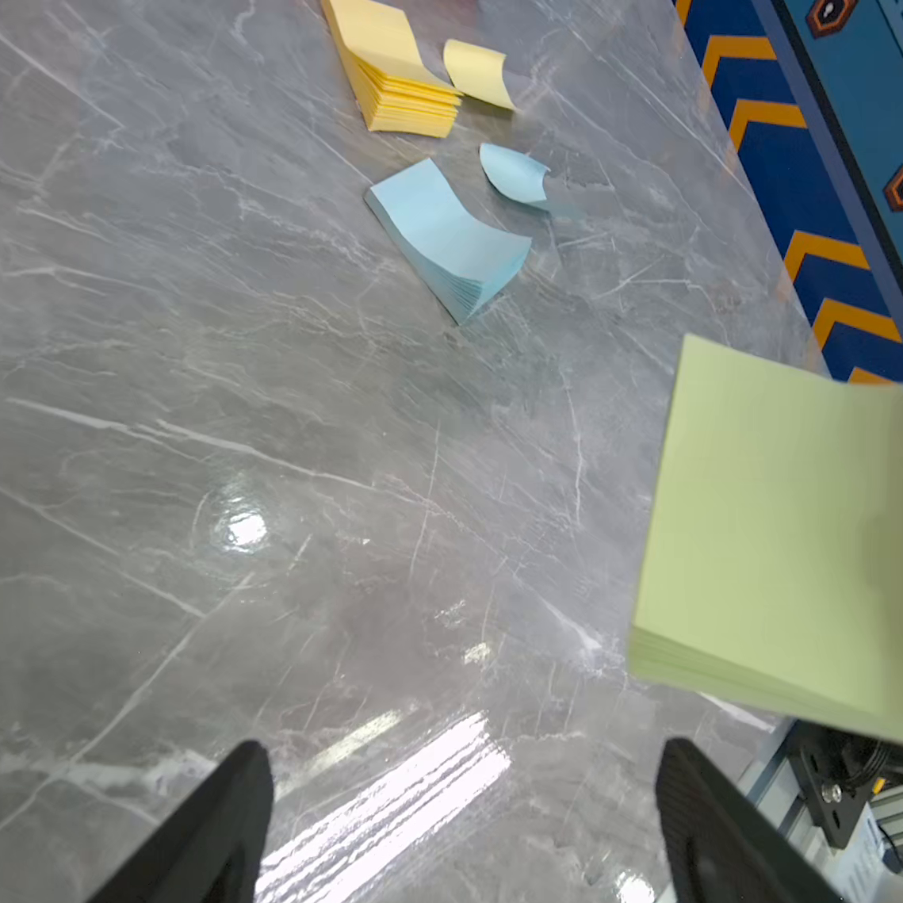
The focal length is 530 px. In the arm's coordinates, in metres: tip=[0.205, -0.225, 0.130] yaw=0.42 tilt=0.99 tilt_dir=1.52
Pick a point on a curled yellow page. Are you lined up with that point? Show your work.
Curled yellow page: pixel (472, 64)
Where the gripper would land if it went straight down: (275, 730)
Gap right in the image ≈ 0.073 m
Gap up in the image ≈ 0.368 m
Image right, in the arm's axes = (cos(yaw), sin(yaw)) = (cos(0.42), sin(0.42)) = (0.913, 0.408)
Image up, in the arm's axes = (-sin(yaw), cos(yaw)) = (-0.408, 0.913)
Move = gap right × image right + gap up × image up = 0.073 × (0.913, 0.408) + 0.368 × (-0.408, 0.913) = (-0.083, 0.366) m
Target = tip + move = (0.205, -0.225) + (-0.083, 0.366) = (0.122, 0.141) m
Length of the move = √((-0.083)² + 0.366²) = 0.375 m
Lined up (within 0.02 m)? 0.375 ≥ 0.02, so no
